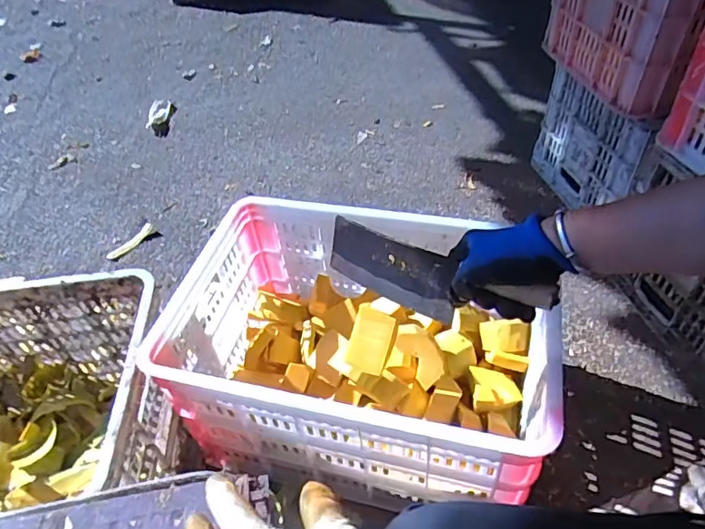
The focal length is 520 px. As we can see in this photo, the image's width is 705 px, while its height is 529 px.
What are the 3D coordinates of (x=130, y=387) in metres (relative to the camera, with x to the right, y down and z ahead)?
(-0.279, 0.155, 0.653)

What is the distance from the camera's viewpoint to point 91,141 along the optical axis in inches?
63.05

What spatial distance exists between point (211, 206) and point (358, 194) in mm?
382

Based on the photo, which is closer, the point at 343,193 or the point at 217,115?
the point at 343,193

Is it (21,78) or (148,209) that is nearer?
(148,209)

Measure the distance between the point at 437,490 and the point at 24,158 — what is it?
1.547 m

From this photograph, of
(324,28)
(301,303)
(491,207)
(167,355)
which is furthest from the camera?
(324,28)

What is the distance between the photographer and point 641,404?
2.862 feet

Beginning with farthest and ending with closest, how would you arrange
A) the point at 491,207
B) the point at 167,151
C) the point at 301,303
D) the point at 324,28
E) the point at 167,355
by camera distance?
the point at 324,28, the point at 167,151, the point at 491,207, the point at 301,303, the point at 167,355

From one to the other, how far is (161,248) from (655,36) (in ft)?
3.557

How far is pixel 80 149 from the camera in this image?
62.29 inches

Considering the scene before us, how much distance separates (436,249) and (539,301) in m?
0.321

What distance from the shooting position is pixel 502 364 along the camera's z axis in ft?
2.611

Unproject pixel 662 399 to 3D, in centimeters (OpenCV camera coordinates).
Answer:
(52.4, 22.9, 87.4)

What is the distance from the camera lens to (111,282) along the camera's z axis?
2.587 feet

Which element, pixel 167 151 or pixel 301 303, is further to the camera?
pixel 167 151

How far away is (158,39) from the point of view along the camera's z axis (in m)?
2.065

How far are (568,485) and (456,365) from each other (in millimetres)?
243

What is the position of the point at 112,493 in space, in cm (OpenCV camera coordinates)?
(-22.2, 21.2, 47.9)

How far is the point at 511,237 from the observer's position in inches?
19.82

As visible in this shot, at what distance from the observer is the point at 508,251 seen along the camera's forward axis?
0.498m

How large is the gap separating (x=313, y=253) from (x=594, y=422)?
553 mm

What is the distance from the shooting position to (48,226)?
1354 mm
